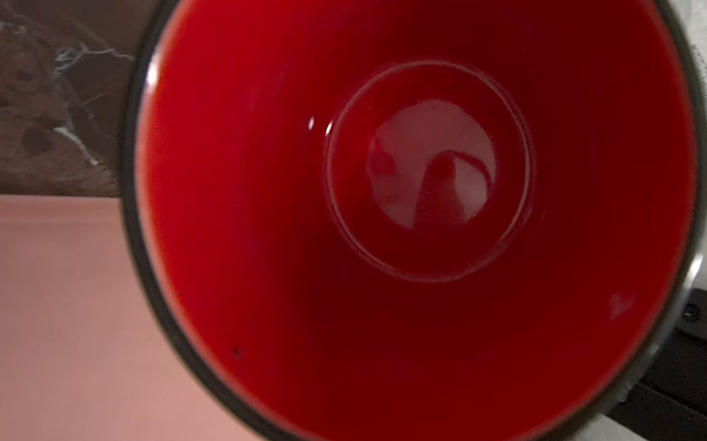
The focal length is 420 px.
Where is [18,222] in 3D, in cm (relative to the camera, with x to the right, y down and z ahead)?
(-16.2, -0.2, 24.4)

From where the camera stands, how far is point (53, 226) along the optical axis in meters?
0.25

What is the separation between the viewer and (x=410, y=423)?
0.08 metres

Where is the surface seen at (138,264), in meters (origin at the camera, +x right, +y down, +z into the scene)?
(-0.032, 0.006, 0.073)

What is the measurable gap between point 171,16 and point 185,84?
0.01 metres

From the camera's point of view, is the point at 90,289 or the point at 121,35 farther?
the point at 121,35

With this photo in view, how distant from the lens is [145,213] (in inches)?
2.87

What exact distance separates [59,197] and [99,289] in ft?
0.16

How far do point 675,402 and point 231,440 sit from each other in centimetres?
24.1

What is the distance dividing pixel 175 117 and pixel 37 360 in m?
0.21

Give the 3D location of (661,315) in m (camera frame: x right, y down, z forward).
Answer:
(0.049, 0.014, 0.060)

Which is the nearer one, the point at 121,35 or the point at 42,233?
the point at 42,233

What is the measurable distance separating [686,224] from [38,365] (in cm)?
26.8

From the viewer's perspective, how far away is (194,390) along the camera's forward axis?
0.28 m

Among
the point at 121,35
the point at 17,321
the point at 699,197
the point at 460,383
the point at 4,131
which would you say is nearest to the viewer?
the point at 699,197

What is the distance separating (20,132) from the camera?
261 mm

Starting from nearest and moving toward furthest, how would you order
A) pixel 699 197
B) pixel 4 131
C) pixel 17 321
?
pixel 699 197 → pixel 17 321 → pixel 4 131

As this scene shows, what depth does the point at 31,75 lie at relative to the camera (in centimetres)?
27.3

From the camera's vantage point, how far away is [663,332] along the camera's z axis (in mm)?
59

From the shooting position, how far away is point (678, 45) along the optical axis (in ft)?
0.18

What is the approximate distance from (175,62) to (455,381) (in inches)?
2.95

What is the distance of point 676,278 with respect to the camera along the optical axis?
59 millimetres
